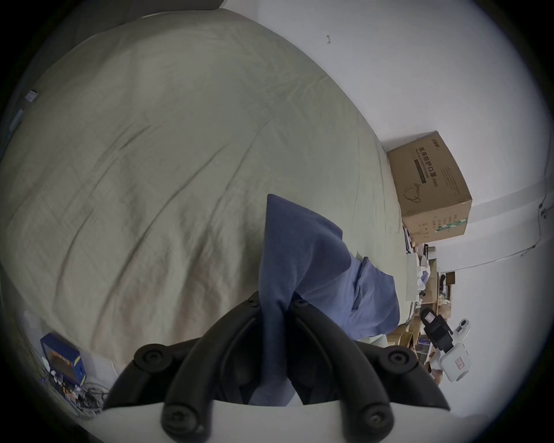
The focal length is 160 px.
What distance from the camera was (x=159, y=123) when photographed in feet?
0.40

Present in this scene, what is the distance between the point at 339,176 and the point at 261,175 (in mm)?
207

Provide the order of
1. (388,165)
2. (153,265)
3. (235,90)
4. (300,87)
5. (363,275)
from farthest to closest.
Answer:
(388,165)
(300,87)
(363,275)
(235,90)
(153,265)

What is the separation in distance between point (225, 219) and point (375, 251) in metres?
0.39

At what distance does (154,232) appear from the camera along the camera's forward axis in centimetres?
11.1

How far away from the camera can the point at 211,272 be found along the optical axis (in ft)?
0.44

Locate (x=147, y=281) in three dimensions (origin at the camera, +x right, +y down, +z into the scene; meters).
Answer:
(-0.103, 0.047, 0.098)

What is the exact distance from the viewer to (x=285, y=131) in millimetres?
247

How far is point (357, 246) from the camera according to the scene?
31.9 centimetres

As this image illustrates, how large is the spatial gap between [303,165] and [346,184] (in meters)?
0.14

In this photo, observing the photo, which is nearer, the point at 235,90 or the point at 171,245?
the point at 171,245

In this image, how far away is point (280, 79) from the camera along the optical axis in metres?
0.29

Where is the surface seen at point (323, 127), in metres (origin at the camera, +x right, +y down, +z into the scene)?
(0.113, -0.230, 0.346)

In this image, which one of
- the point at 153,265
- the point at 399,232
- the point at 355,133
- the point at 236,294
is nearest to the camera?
the point at 153,265

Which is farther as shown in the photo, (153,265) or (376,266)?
(376,266)

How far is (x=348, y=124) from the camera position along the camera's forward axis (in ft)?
1.67

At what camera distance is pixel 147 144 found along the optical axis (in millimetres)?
114

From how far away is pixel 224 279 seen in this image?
0.468 ft

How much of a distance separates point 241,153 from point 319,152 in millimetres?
183

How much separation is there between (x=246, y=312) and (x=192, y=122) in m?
0.19

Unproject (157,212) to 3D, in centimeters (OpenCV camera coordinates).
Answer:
(-10.1, -0.8, 11.5)

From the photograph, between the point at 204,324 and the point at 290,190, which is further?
the point at 290,190

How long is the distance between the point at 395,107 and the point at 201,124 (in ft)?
3.89
